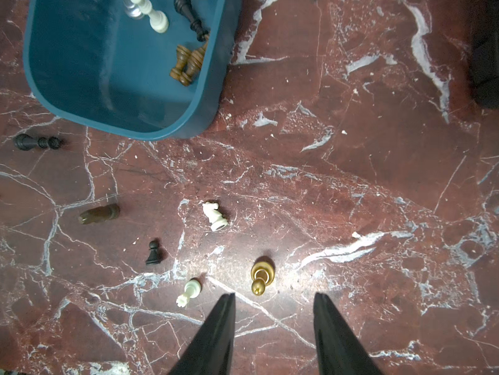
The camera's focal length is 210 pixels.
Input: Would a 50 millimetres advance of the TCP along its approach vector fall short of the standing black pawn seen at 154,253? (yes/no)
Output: Yes
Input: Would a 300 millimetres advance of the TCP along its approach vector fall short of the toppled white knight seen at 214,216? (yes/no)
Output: No
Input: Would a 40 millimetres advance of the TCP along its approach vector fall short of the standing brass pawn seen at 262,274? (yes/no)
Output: Yes
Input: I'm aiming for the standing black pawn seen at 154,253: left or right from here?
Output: Left
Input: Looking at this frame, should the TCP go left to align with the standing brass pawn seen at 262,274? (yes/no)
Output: Yes
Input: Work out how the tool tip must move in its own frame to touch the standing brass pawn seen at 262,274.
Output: Left 0.5 inches, down 3.5 inches and forward 3.7 inches
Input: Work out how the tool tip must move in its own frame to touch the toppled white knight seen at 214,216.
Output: Left 2.5 inches, down 1.6 inches and forward 4.9 inches
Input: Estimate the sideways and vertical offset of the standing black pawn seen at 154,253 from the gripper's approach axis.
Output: Left 5.3 inches and down 3.3 inches
